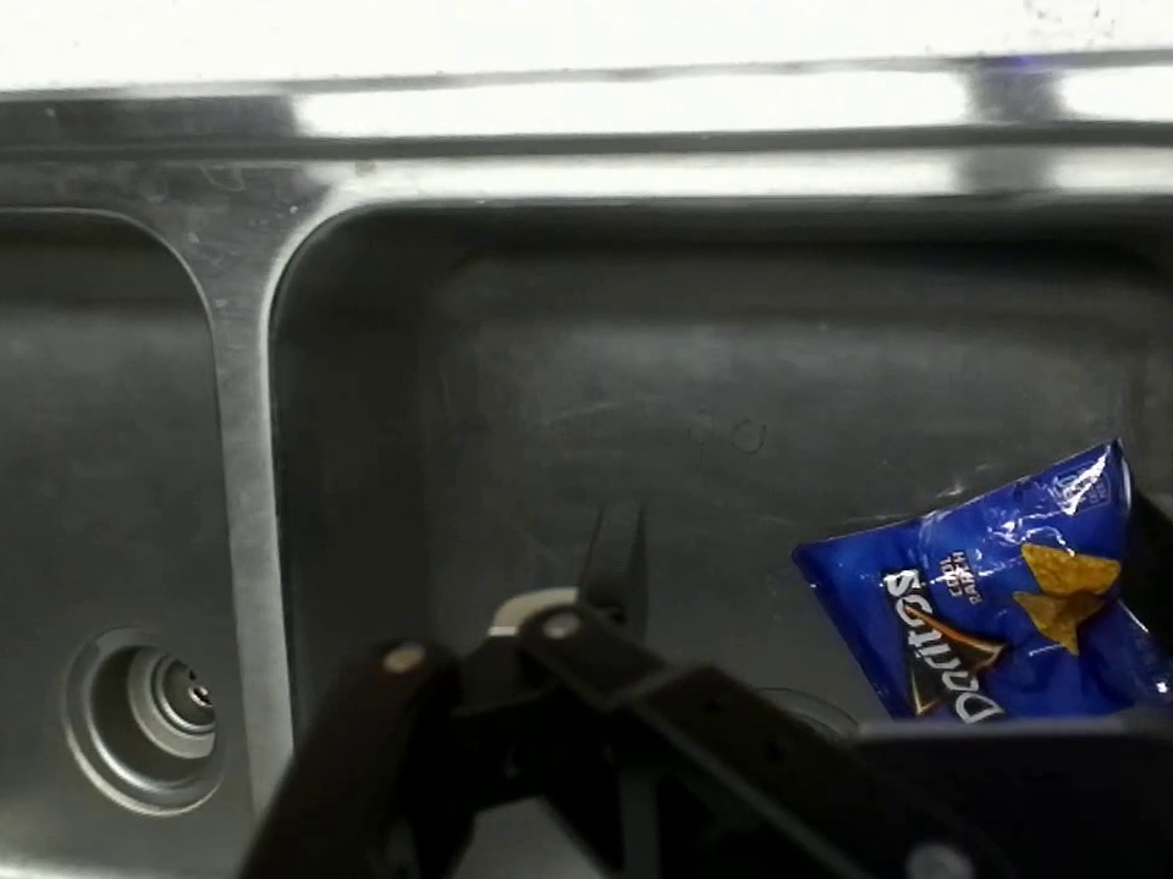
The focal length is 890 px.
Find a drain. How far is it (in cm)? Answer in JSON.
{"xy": [137, 694], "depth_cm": 55.4}
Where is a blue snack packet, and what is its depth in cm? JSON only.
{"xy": [968, 593], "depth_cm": 37.6}
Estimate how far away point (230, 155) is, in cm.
31.9
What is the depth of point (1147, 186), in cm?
26.4
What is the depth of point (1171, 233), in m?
0.29
